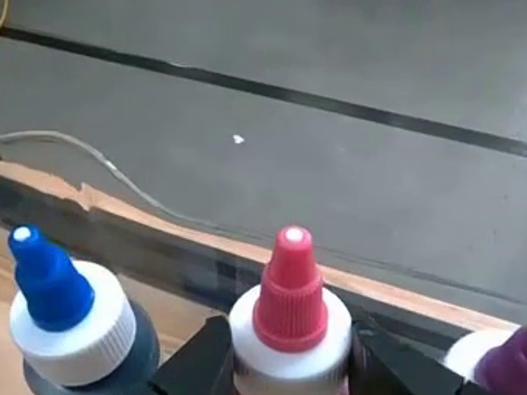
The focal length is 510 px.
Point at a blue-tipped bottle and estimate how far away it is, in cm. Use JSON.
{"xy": [80, 328], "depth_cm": 11.5}
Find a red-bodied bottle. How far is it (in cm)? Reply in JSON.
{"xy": [291, 321], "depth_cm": 9.3}
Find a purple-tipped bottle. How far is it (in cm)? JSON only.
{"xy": [526, 369], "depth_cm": 8.9}
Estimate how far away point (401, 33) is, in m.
1.87
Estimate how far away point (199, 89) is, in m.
1.73
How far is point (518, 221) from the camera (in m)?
1.28
